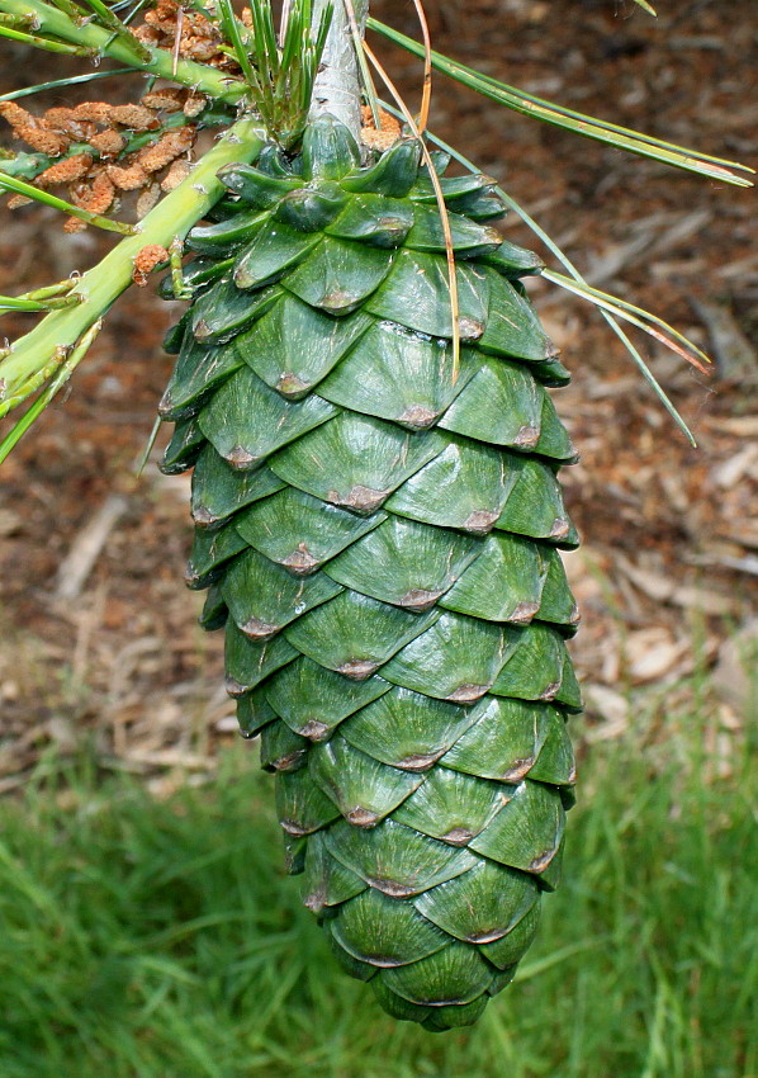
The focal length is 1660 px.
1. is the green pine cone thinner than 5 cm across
no
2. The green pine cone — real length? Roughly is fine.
approximately 17 cm
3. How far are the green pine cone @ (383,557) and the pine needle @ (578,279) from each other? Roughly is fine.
approximately 7 cm
